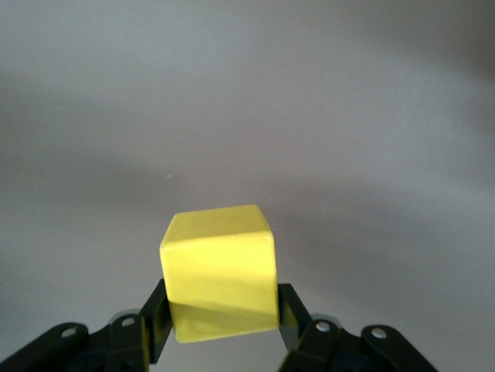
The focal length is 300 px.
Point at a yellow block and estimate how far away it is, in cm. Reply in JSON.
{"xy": [217, 252], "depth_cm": 12.7}
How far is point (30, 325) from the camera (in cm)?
37.7
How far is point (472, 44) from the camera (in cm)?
27.4
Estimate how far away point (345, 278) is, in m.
0.339
